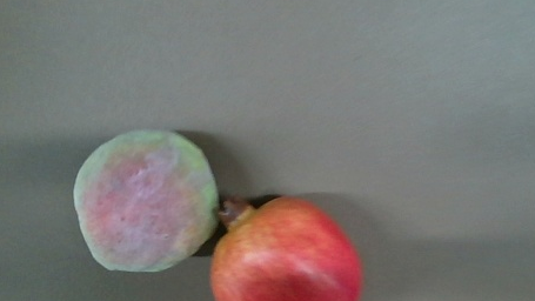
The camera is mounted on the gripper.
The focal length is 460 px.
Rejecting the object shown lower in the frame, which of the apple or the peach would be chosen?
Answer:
the peach
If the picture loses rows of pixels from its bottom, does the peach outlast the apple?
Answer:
yes
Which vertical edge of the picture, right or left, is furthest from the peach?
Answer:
right
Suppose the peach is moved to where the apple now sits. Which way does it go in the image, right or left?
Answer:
right
